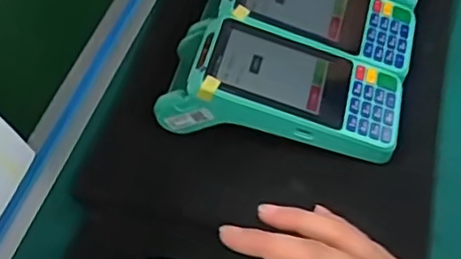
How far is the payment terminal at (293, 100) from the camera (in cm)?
44.9
